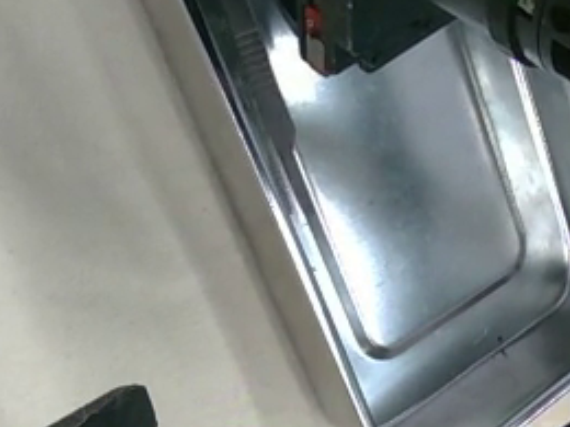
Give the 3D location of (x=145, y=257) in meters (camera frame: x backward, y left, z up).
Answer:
(-0.288, 0.045, -0.015)

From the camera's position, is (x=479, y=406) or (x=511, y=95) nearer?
(x=479, y=406)

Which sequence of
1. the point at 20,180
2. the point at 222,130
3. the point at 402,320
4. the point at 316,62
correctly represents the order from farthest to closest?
the point at 402,320, the point at 222,130, the point at 20,180, the point at 316,62

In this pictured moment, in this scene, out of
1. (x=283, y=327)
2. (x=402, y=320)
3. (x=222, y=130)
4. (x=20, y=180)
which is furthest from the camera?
(x=402, y=320)

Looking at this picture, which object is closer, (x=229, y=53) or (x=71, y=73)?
(x=71, y=73)

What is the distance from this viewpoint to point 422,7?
0.739 ft

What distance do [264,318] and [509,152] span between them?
0.131 m

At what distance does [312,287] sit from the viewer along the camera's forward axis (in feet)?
0.877

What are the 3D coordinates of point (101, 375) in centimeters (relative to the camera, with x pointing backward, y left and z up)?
(-28.2, 5.8, -5.3)

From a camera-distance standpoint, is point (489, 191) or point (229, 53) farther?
point (489, 191)

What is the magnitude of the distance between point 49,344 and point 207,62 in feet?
0.328

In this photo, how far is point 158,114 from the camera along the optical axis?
0.289 meters

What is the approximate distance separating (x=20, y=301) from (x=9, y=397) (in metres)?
0.030

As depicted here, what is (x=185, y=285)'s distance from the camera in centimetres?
29.4

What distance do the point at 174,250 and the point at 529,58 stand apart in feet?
0.480

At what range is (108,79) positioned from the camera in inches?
11.09

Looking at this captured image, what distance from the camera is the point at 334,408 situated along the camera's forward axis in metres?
0.309

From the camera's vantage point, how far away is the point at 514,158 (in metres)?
0.360

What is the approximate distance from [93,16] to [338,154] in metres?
0.097

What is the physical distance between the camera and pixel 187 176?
0.965 ft

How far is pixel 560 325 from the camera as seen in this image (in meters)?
0.356

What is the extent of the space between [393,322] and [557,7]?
0.610ft

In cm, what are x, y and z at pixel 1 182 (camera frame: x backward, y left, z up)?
(-26.7, 8.3, 0.8)
